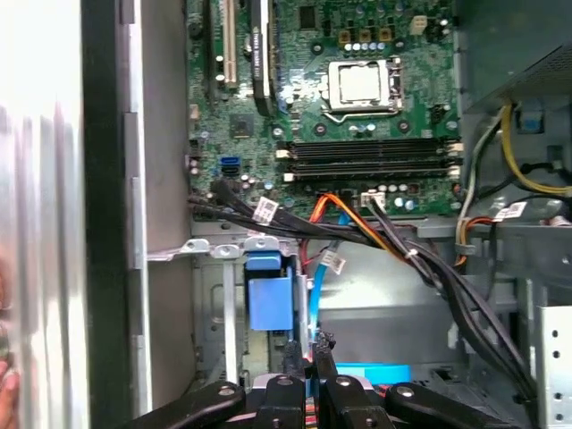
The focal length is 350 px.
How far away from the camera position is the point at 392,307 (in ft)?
1.096

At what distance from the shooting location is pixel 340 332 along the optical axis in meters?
0.334

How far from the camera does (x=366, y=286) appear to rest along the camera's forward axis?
33.5 cm

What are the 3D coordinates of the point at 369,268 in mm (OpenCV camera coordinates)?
(79, 47, 336)

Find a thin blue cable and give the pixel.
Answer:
(317, 295)

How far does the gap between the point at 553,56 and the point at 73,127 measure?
1.302 feet

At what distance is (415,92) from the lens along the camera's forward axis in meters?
0.320

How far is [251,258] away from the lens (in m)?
0.177

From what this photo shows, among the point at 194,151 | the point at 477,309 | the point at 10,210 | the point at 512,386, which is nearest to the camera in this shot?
the point at 512,386

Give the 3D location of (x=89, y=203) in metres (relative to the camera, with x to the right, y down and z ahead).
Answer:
(-0.092, -0.007, 0.164)

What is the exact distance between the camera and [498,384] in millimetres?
277

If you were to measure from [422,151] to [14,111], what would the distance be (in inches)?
15.51

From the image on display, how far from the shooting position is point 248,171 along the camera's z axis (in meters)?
0.321

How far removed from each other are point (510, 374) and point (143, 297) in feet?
0.691

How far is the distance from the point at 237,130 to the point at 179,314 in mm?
168

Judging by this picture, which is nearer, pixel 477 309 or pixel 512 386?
pixel 512 386

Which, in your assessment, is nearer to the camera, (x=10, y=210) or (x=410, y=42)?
(x=410, y=42)

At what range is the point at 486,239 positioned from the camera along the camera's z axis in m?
0.275
